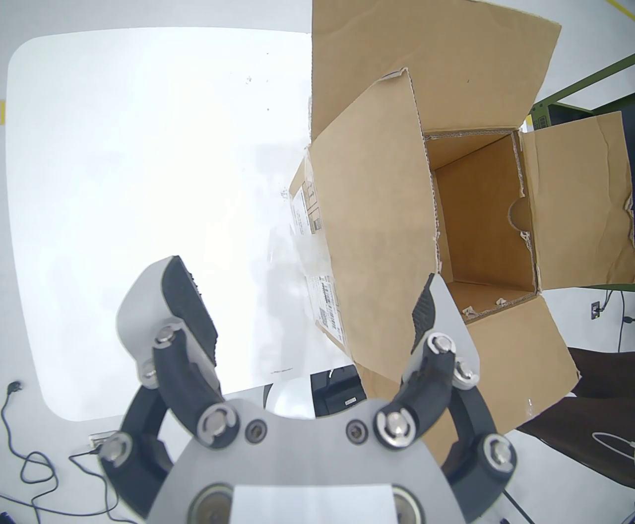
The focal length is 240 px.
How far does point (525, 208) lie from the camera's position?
12.41 inches

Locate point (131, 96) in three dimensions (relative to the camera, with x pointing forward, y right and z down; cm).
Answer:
(33.9, -27.2, -25.9)

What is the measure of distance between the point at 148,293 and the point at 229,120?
1.261ft

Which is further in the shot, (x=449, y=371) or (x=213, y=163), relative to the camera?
(x=213, y=163)

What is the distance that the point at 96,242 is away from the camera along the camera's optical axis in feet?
1.096

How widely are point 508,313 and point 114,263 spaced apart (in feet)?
1.841

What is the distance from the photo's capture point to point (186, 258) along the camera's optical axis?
0.365 m

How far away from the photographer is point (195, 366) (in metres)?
0.077

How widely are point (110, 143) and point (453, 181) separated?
0.566m

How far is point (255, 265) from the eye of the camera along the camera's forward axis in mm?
390

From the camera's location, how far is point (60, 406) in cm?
32.2

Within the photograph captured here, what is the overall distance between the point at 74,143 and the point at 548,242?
0.692 m

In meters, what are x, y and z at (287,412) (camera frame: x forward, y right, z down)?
(0.700, -0.064, 0.440)

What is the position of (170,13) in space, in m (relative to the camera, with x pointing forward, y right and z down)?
(0.348, -0.227, -0.413)

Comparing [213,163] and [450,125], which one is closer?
[450,125]

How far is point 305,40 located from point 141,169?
357mm

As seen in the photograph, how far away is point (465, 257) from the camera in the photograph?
0.437 m

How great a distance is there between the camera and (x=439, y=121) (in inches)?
10.63

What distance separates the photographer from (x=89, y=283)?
33.2 cm

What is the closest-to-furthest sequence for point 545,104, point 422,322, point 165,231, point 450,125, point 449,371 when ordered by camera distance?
point 449,371 < point 422,322 < point 450,125 < point 165,231 < point 545,104

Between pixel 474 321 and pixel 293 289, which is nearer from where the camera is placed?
pixel 474 321

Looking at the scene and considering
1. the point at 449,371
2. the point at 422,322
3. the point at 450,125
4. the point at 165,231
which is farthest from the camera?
the point at 165,231

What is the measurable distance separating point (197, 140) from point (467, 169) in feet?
1.457
